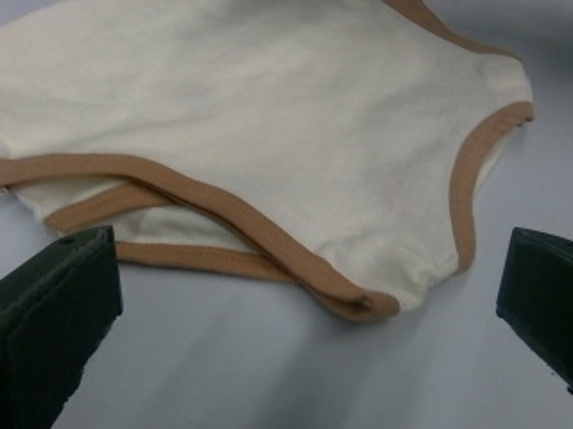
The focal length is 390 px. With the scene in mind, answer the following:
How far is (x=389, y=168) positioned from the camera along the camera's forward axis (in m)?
0.191

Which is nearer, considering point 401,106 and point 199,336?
point 199,336

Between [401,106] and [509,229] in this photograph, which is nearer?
[509,229]

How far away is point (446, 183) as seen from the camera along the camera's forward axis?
19.3 cm

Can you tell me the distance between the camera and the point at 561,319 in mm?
76

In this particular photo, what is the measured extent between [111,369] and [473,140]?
200 millimetres

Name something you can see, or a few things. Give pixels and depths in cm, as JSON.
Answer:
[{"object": "garment", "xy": [253, 134], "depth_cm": 18.7}]

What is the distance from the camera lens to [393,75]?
232mm

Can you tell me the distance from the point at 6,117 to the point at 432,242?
197mm

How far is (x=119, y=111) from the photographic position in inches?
7.12

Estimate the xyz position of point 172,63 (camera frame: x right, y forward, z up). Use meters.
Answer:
(-0.061, 0.206, 0.081)

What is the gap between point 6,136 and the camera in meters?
0.162

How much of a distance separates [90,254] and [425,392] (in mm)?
120

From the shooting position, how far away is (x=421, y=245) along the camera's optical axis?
170 millimetres

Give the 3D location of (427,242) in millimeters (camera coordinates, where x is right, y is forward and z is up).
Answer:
(61, 171, -12)

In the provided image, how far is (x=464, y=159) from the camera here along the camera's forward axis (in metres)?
0.200

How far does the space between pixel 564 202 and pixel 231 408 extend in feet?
0.626
